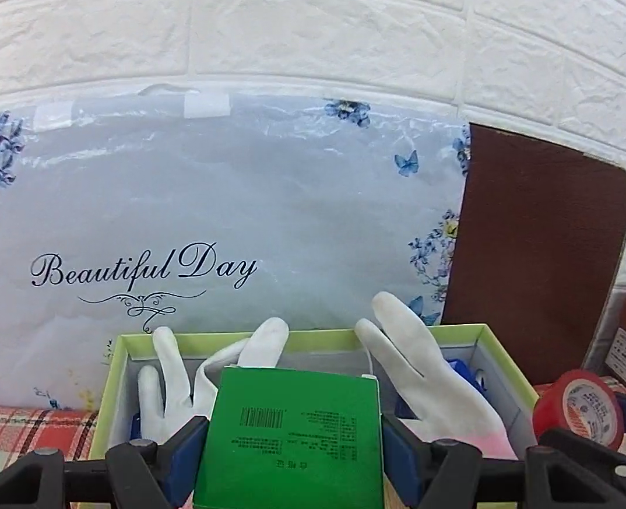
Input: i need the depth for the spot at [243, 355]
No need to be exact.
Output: 26 cm or so.
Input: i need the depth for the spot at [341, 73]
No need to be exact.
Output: 29 cm or so.
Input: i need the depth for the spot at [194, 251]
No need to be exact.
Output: 30 cm or so.
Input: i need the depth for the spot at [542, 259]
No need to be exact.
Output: 35 cm or so.
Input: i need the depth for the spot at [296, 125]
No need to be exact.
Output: 28 cm or so.
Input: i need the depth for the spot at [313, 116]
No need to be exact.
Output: 28 cm or so.
